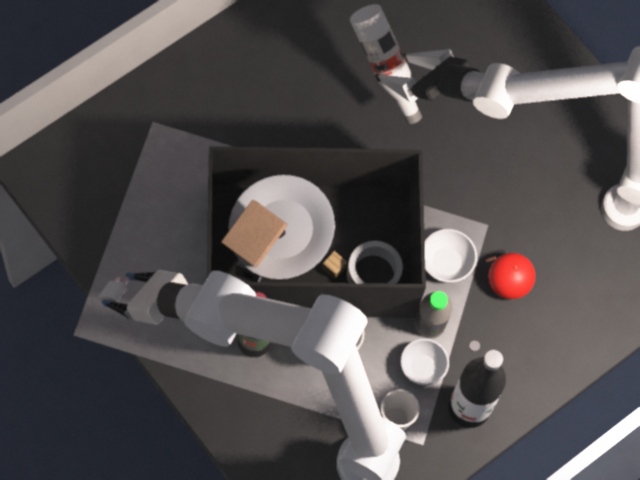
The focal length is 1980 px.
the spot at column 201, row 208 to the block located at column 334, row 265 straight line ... 1 foot
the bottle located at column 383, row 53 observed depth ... 12 feet
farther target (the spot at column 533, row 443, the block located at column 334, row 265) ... The spot at column 533, row 443
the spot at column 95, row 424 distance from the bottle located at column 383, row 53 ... 4 feet
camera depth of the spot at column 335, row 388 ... 10 feet
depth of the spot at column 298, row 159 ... 12 feet
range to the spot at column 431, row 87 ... 11 feet
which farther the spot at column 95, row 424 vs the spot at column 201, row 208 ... The spot at column 95, row 424
